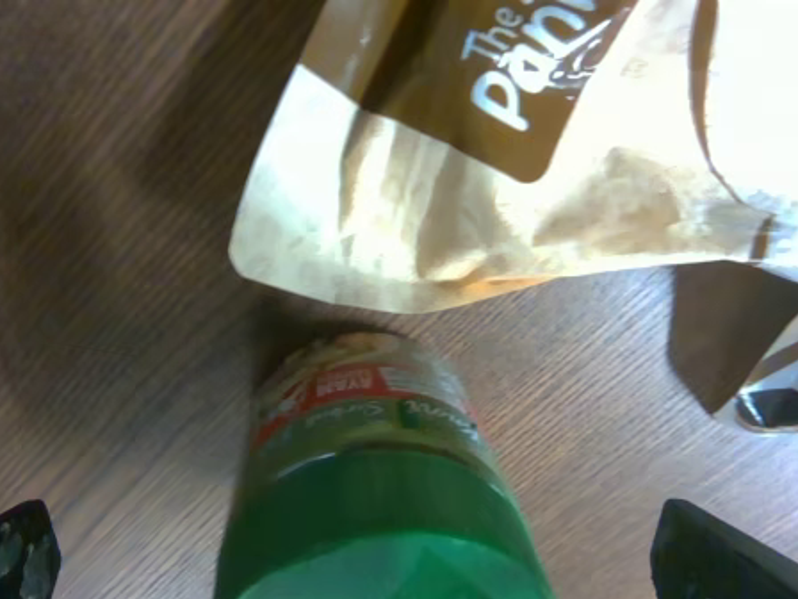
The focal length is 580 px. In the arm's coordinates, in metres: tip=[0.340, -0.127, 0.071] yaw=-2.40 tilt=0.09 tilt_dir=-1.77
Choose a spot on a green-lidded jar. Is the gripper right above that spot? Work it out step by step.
Green-lidded jar: pixel (376, 549)
Where the gripper would land: (356, 528)
Offset right in the image: about 0.004 m
Offset up in the image: about -0.001 m
Image right, in the arm's axes = (cos(yaw), sin(yaw)) = (cos(-2.40), sin(-2.40)) = (-0.737, -0.675)
Image up, in the arm's axes = (-sin(yaw), cos(yaw)) = (0.675, -0.737)
Move = offset right * image right + offset up * image up = 0.004 * (-0.737, -0.675) + (-0.001) * (0.675, -0.737) = (-0.004, -0.002) m
Target = tip + move = (0.340, -0.127) + (-0.004, -0.002) = (0.336, -0.129) m
Length of the move = sqrt((-0.004)^2 + (-0.002)^2) = 0.004 m
Lined up (within 0.02 m)? 0.004 < 0.02, so yes
